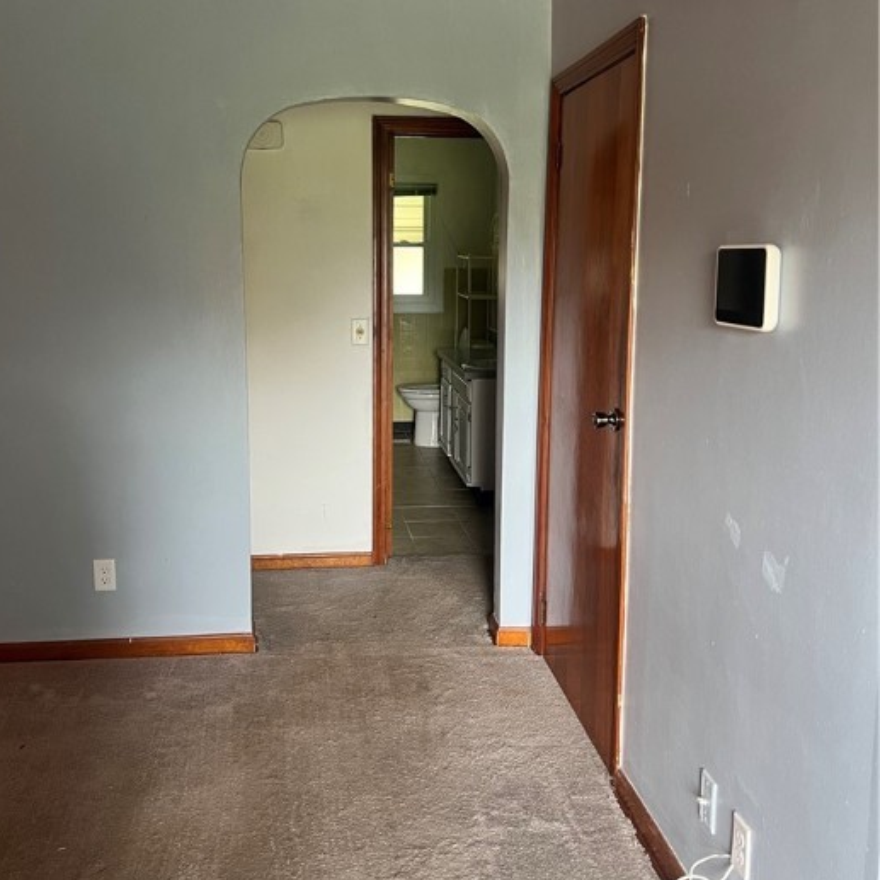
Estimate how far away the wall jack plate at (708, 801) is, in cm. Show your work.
Endpoints: (707, 770), (707, 829)
Real size ~ 13.0 cm
Apparent size = 829 - 770 = 59 px
Focal length ~ 980 px
Distance = focal length * real size / apparent size = 980 * 13.0 / 59 = 215.9 cm
